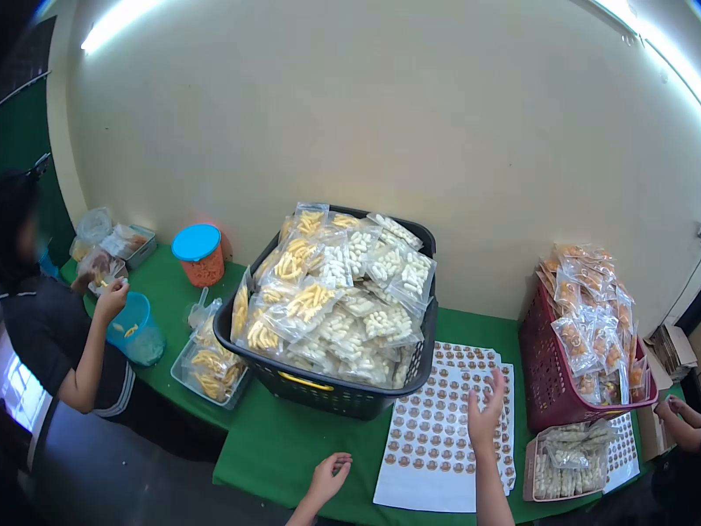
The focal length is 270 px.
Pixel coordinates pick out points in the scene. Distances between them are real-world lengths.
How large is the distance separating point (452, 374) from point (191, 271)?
103.3 cm

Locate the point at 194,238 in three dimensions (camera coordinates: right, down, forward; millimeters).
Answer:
(-607, -96, 914)

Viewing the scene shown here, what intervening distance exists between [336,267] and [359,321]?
13.6 cm

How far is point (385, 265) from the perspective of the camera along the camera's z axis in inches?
25.01

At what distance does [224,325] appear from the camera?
1.530 ft

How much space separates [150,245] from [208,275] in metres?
0.49

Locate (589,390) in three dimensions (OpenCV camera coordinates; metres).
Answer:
(0.653, 0.358, 0.455)

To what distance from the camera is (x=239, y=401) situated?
677 mm

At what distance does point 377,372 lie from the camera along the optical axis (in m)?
0.51

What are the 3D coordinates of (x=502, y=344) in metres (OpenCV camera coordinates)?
(0.576, 0.314, 0.874)

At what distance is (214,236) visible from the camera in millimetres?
922

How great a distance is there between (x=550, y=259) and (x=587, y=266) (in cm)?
14.3

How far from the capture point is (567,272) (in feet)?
2.07

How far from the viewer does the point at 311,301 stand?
53.5cm

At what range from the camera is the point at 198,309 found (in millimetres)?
875

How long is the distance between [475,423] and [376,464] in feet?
1.15

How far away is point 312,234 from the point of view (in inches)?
27.47
